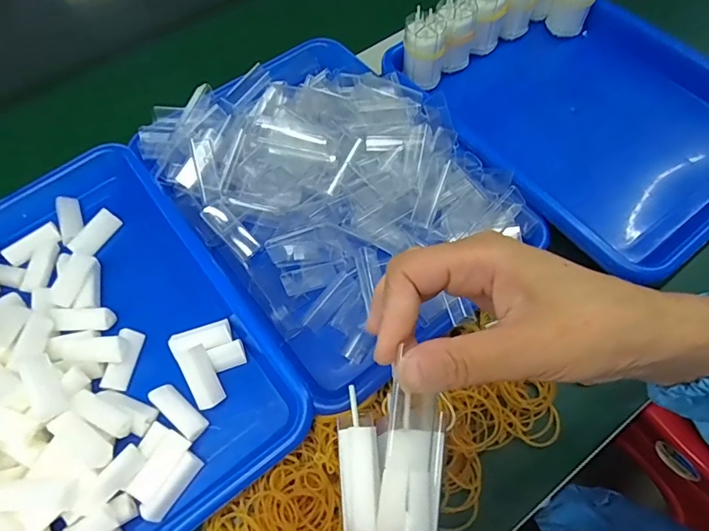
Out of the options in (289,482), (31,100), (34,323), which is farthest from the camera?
(31,100)

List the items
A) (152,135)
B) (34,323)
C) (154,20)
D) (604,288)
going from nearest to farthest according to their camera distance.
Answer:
(604,288) < (34,323) < (152,135) < (154,20)

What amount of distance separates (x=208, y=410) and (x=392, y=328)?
0.206m

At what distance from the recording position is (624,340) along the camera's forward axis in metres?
0.184

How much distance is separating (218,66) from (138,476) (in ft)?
2.268

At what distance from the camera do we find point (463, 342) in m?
0.191

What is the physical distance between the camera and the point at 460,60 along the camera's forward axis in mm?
490

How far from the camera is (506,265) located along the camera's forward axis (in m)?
0.197

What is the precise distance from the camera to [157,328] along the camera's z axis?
0.428 meters

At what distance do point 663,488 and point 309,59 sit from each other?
71.2 cm

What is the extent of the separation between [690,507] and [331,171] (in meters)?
0.641

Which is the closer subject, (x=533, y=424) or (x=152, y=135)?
(x=533, y=424)

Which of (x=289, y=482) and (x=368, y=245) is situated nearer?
(x=289, y=482)

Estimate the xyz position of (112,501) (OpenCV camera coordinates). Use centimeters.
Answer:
(-16.0, 15.6, 31.1)

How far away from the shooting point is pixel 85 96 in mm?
733

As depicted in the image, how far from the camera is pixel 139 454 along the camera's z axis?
0.321 m

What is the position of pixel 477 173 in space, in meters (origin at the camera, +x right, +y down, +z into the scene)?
(0.109, -0.081, 0.414)

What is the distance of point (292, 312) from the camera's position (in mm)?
383

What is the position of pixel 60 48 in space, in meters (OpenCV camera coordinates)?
(-0.440, -0.324, 0.701)

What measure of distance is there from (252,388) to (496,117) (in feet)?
1.215

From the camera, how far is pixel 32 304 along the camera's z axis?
376 mm

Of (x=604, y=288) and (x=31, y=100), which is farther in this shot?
(x=31, y=100)

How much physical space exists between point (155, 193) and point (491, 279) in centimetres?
32.7
